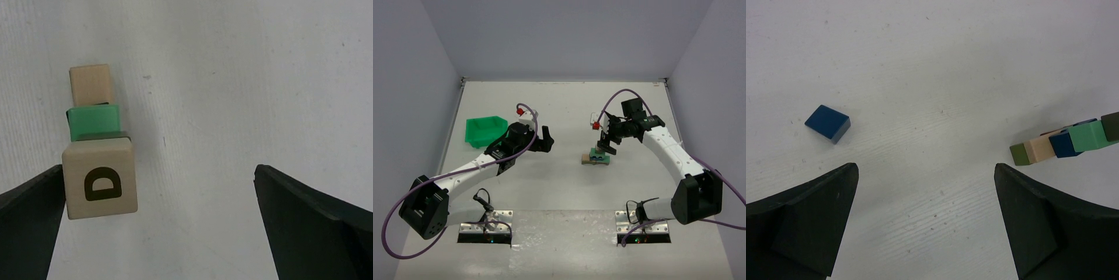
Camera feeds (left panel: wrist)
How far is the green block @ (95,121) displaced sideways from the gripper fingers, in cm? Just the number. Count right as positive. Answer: -4.2
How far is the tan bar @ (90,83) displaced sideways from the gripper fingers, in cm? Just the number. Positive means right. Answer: -5.7
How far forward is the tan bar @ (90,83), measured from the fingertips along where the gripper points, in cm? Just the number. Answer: 9.6
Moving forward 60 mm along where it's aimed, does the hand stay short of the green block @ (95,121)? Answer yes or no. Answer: no
